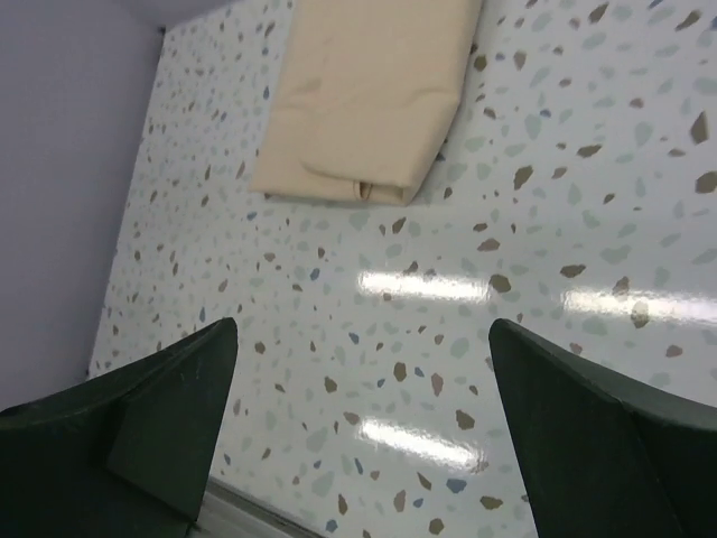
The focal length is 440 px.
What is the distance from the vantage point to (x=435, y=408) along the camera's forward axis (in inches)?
16.09

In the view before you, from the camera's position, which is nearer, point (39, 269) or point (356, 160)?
point (356, 160)

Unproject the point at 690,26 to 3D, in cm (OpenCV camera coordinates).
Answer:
(26.2, -20.3, 35.4)

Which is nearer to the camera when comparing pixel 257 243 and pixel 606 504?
pixel 606 504

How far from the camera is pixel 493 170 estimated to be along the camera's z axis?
42.2 cm

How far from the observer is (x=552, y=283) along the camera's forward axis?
0.375m

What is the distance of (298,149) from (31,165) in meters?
0.498

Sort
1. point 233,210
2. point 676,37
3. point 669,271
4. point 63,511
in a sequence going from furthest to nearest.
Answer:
1. point 233,210
2. point 676,37
3. point 669,271
4. point 63,511

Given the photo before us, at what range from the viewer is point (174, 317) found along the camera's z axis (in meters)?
0.643

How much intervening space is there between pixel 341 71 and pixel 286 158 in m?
0.119

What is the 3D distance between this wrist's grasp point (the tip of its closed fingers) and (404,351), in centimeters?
29.5

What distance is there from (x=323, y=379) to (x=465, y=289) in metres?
0.185

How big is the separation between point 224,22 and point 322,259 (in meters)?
0.482

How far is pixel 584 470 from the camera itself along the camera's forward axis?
0.087 metres

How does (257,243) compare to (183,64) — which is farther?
(183,64)

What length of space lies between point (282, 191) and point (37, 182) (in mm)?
479

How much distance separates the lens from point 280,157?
54.2 cm

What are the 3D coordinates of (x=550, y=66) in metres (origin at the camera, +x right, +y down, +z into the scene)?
(0.172, -0.197, 0.410)

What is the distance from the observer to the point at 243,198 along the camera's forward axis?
0.609 m

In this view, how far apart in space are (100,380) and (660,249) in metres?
0.377

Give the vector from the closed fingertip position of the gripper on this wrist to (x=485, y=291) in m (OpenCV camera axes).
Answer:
(0.110, -0.003, 0.255)

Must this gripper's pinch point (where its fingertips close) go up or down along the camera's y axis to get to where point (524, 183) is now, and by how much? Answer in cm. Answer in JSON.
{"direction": "up", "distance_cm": 10.3}

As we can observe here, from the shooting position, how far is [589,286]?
35.9cm

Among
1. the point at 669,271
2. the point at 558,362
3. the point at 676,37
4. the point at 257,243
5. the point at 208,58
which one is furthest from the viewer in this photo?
the point at 208,58

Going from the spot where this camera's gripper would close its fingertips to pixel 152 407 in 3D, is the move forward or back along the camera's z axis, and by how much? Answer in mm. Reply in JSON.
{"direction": "back", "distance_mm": 58}

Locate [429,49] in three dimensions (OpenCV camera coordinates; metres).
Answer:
(0.063, -0.228, 0.441)

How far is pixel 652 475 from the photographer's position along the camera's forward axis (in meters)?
0.066
